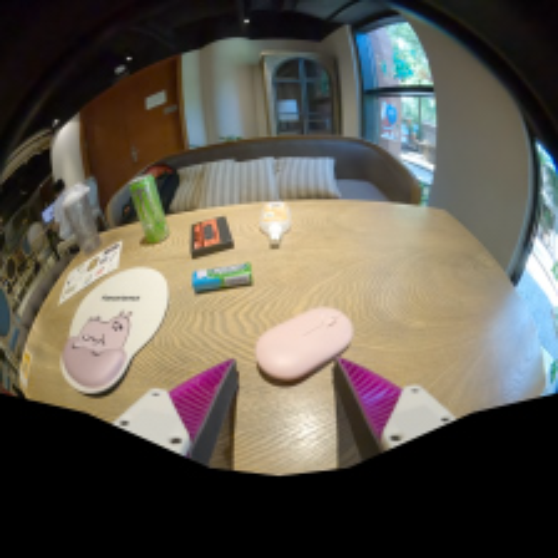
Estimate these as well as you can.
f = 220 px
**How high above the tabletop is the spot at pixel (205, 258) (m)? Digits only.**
0.000

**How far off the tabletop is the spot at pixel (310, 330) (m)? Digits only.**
0.020

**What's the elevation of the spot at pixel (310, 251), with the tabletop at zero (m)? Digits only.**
0.000

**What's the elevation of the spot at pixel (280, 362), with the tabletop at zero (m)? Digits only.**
0.020

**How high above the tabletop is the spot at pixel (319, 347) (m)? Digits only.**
0.018

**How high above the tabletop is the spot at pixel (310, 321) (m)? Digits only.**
0.020

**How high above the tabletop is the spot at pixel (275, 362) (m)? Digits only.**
0.020

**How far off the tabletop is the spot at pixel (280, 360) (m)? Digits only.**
0.021

